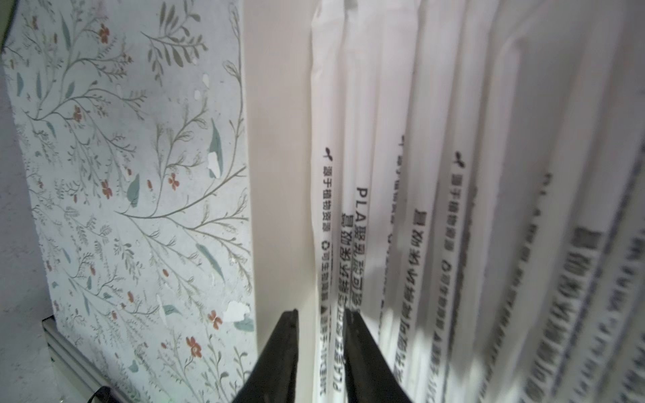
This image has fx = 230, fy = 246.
point x=64, y=217 depth (from camera): 0.286 metres
far object point x=185, y=363 vs point x=474, y=304: Point x=185, y=363
point x=210, y=181 to point x=393, y=89 dist: 0.130 metres
lens-to-point x=392, y=61 distance: 0.089 metres
